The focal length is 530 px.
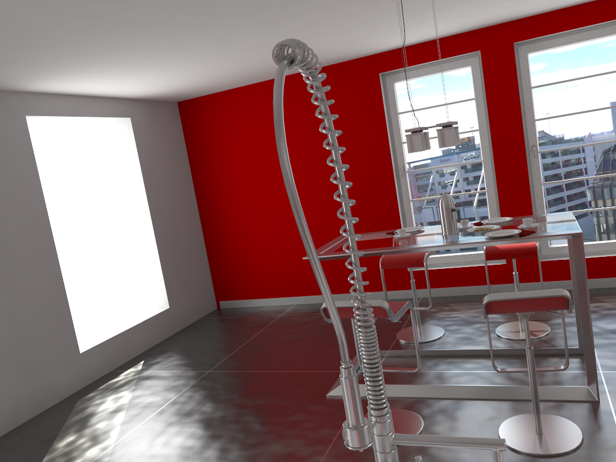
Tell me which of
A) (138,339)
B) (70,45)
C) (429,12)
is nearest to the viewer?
(70,45)

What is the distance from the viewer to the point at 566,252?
5232 millimetres

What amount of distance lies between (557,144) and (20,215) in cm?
484

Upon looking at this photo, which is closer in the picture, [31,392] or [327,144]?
[31,392]

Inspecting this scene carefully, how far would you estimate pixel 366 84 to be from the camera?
18.3 feet

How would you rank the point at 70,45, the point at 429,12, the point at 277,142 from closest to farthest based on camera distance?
the point at 277,142
the point at 70,45
the point at 429,12

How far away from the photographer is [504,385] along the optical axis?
3.35 meters

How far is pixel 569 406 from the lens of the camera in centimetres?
307

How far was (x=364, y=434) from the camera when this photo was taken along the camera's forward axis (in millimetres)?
805

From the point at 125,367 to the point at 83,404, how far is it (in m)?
0.75

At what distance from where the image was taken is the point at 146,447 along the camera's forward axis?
136 inches

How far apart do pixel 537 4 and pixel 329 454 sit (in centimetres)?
391

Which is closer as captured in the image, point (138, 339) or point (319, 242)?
point (138, 339)

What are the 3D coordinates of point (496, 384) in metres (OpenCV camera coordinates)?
(1.23, 1.01, 3.49)

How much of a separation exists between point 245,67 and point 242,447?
339 centimetres

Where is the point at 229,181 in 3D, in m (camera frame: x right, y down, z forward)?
(-0.94, -0.59, 6.38)

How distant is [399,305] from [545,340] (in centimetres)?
168

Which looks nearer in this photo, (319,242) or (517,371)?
(517,371)

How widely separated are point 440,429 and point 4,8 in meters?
3.18

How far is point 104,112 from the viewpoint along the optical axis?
5.33 meters

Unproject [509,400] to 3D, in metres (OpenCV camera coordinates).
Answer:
(1.23, 1.04, 3.25)

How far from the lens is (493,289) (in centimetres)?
543

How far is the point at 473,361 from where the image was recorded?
3.90m
